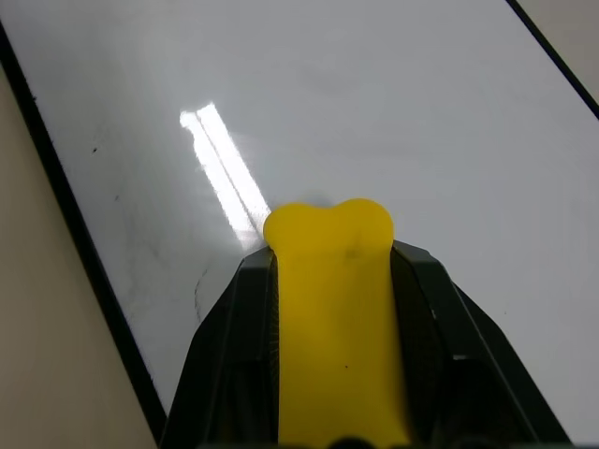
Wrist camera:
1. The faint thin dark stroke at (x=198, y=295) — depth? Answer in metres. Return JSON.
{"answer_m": 0.102}
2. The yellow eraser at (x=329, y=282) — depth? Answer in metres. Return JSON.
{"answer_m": 0.088}
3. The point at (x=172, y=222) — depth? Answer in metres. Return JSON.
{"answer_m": 0.108}
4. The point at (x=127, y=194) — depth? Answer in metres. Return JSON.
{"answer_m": 0.108}
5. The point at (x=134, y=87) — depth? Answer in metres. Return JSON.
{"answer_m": 0.117}
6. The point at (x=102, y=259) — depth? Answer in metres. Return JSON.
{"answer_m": 0.101}
